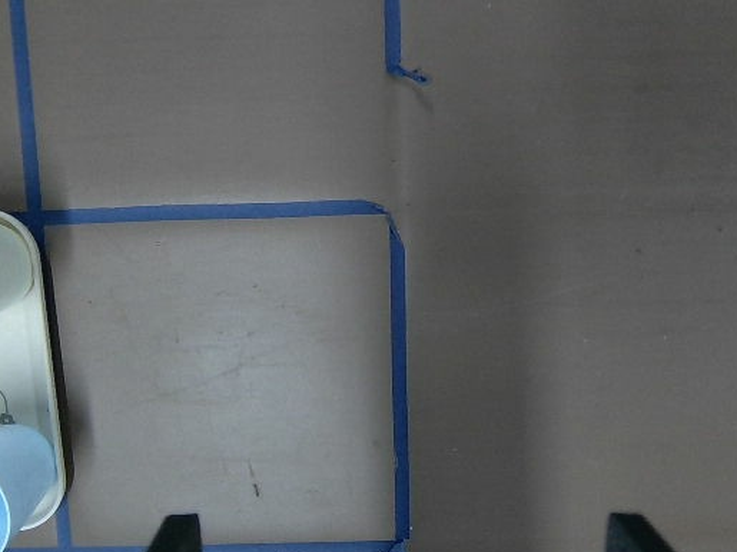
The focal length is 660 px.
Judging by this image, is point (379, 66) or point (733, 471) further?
point (733, 471)

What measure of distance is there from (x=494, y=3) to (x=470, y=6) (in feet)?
0.05

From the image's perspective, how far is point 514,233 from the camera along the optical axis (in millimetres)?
438

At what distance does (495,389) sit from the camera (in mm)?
450

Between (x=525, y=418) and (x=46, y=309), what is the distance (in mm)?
334

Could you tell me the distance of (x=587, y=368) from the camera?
44.8cm

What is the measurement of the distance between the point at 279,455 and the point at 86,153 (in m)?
0.24

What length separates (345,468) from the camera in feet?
1.50

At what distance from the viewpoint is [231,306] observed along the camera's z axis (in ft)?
1.46

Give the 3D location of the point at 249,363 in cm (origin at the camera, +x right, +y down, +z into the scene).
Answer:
(-8.1, 6.0, 44.9)

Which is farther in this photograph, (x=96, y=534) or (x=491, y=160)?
(x=96, y=534)

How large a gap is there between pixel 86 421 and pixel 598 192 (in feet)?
1.24

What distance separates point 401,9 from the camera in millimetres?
422

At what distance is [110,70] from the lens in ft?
1.40

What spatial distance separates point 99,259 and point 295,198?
13.8 cm

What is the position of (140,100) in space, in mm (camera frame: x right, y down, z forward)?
(-147, -113, 429)

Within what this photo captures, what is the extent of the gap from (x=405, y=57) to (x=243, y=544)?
0.35 metres

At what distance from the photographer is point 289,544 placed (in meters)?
0.46

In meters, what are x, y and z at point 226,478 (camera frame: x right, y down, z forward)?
(-0.099, 0.141, 0.458)

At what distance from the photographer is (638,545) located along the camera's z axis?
0.13m

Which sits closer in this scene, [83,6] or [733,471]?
[83,6]
